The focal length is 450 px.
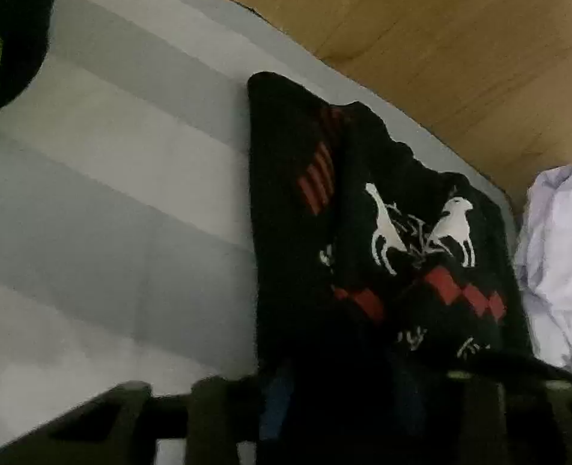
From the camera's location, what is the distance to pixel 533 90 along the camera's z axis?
0.370 metres

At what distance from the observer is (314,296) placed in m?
0.193

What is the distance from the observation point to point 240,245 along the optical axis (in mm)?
215

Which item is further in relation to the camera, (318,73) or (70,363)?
(318,73)

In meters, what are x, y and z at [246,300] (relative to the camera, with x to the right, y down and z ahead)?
(-0.018, 0.030, 0.201)

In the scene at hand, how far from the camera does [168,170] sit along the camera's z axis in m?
0.211

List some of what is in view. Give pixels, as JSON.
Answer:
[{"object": "black knit garment", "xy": [383, 248]}]

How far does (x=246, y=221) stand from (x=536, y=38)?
30.6 centimetres

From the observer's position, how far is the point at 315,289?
0.195 m

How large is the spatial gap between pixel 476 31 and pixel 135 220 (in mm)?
315

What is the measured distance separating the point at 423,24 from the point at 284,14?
115 millimetres

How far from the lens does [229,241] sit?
0.698 feet

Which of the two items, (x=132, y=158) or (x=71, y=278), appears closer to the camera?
(x=71, y=278)

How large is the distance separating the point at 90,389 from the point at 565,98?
452 millimetres

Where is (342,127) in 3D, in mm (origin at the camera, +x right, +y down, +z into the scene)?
(32, -62, 262)

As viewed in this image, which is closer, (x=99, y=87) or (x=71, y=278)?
(x=71, y=278)

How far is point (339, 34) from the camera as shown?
0.354 meters

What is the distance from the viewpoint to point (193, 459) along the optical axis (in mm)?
69
